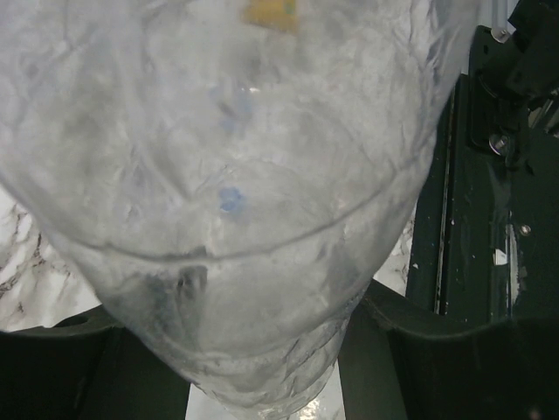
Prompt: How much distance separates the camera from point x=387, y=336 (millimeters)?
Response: 64 mm, roughly.

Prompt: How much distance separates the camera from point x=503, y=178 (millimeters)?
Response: 365 mm, roughly.

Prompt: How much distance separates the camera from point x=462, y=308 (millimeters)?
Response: 304 mm, roughly.

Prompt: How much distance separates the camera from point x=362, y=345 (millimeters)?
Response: 86 mm, roughly.

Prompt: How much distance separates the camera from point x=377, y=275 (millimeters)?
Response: 300 mm, roughly.

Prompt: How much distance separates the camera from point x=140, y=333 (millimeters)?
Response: 79 mm, roughly.

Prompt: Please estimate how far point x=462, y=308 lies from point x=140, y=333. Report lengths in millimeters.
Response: I'd say 303 mm.

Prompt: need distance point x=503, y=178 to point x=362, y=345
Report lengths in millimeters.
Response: approx 362 mm

